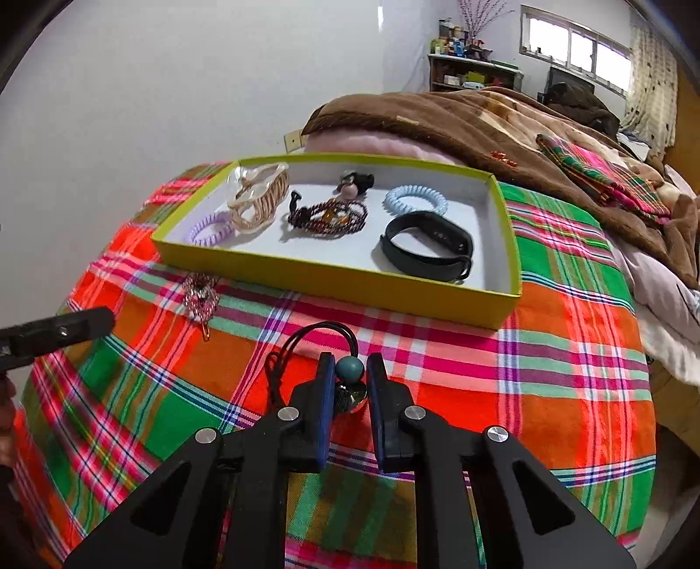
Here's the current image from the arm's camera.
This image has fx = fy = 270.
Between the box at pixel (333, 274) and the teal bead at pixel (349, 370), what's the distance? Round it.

6 centimetres.

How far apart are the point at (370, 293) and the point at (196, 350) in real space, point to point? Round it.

12 centimetres.

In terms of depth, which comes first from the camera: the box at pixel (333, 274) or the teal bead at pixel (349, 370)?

The teal bead.

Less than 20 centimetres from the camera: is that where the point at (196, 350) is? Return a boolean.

True

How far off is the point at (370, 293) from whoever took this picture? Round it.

15 centimetres.

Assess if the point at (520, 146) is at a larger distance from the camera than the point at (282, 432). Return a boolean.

True

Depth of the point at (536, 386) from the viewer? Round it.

12 centimetres.

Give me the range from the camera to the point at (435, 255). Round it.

18 centimetres.

